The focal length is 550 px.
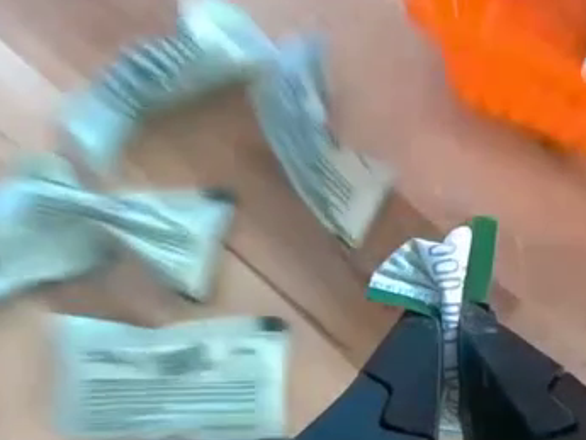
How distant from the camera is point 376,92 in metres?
0.160

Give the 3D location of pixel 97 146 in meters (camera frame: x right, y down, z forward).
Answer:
(-0.052, -0.020, 0.164)

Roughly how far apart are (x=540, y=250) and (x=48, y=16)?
160mm

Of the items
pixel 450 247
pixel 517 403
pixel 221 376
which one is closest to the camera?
pixel 517 403

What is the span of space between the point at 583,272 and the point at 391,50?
85 millimetres

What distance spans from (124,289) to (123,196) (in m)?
0.026

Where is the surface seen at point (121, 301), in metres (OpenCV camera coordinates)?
(-0.045, 0.022, 0.161)

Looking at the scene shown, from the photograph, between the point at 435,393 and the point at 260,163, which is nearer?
the point at 435,393

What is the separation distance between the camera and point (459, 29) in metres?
0.101

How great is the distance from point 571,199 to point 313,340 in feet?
0.271

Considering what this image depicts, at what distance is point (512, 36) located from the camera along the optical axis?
0.508 feet

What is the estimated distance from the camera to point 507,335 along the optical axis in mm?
86

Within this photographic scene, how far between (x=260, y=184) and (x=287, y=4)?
0.056 m

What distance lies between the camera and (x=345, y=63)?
0.535 ft

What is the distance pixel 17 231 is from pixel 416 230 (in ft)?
0.347

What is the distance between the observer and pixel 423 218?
15.2 cm

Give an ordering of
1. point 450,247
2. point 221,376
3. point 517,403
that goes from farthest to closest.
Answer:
1. point 221,376
2. point 450,247
3. point 517,403

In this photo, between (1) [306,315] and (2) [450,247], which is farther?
(1) [306,315]

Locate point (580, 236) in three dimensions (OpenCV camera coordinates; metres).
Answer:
(0.081, 0.005, 0.144)

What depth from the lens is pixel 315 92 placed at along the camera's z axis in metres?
0.150

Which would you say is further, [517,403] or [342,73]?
[342,73]

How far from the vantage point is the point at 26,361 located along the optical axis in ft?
0.536

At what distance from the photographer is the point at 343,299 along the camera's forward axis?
0.152 m
